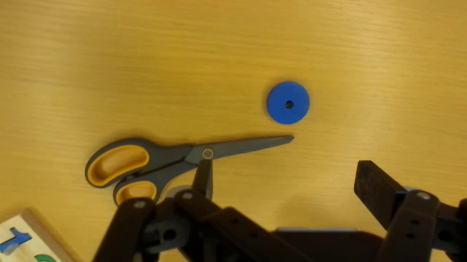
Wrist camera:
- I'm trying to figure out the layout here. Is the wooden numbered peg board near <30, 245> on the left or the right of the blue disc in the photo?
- left
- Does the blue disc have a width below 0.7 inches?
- no
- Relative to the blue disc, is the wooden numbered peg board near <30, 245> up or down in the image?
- down
